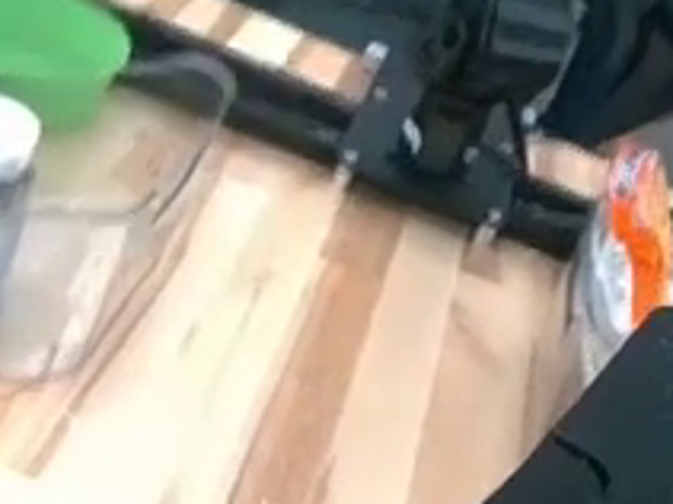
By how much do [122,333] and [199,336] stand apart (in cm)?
3.7

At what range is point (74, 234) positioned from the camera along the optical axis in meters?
0.49

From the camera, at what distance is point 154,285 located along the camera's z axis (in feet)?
1.98

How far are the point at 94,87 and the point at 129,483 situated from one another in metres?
0.27

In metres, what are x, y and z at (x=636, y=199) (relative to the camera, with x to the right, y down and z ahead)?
(0.155, -0.027, 0.522)

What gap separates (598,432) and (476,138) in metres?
0.68

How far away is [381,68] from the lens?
85.0cm

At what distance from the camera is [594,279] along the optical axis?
20.44 inches

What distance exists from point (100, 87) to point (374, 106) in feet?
0.65

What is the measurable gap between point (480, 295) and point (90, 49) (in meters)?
0.29

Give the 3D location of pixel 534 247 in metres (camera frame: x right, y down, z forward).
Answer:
(0.144, -0.003, 0.753)

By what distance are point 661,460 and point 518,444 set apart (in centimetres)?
53.0

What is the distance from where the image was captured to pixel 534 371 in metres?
0.64

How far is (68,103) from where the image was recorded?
26.44 inches

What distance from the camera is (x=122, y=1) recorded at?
0.84m

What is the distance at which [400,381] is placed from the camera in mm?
600

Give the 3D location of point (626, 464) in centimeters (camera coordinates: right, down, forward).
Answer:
(1.9, 1.4, 6.8)

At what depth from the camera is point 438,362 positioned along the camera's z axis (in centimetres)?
62.3
